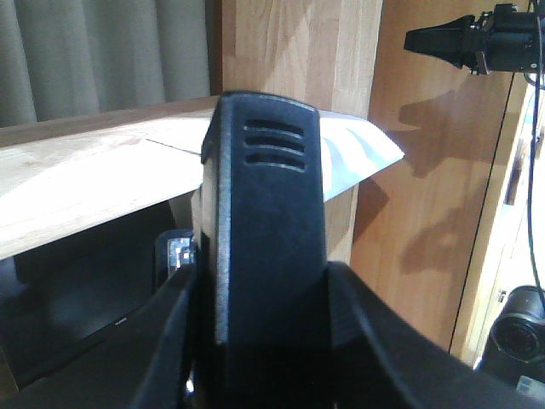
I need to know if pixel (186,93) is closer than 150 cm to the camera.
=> yes
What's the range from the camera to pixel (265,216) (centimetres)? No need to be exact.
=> Approximately 11 cm.
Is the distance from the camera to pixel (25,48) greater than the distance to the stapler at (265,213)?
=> yes
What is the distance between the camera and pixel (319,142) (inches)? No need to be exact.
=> 5 in.
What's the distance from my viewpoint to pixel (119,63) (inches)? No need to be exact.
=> Estimated at 28 in.
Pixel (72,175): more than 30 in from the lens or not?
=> no
